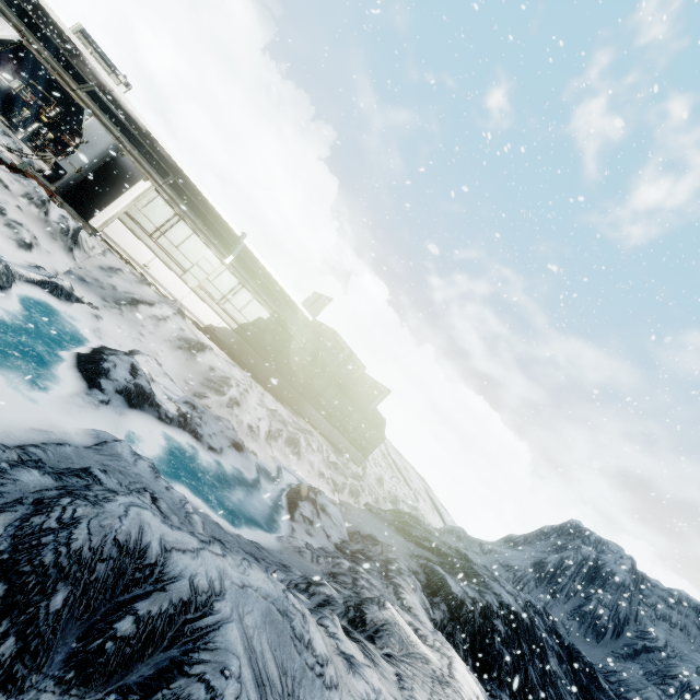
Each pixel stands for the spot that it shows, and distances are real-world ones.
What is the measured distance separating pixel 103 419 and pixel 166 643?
4984mm

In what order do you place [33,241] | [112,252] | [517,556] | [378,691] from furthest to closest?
[517,556] > [112,252] > [33,241] > [378,691]

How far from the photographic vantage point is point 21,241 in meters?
8.41

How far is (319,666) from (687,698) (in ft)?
92.5

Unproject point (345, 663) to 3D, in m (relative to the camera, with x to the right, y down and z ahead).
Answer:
(-0.04, 2.75, 3.07)

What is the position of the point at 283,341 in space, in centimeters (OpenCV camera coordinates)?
(-332, -41, 1756)

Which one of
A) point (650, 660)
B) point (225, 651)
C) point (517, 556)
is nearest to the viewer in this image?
point (225, 651)

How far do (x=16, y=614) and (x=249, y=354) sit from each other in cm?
1575

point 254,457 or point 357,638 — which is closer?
point 357,638

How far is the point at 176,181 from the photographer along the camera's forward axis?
14.6m

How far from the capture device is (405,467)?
52188 millimetres

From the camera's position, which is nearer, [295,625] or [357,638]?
[295,625]

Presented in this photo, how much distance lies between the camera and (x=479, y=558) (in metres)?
28.1

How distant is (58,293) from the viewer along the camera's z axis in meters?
8.16

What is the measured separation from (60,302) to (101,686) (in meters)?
8.98

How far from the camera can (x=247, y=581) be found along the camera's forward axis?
2.63m

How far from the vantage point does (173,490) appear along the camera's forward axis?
493 cm

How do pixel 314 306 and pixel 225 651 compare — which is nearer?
pixel 225 651

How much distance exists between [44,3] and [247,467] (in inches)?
722

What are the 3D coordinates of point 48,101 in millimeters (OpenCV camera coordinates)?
(-14892, -12297, 17297)

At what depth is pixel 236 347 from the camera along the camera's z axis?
16562 mm

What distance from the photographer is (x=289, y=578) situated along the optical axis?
4.88 m

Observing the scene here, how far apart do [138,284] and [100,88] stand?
27.7 ft
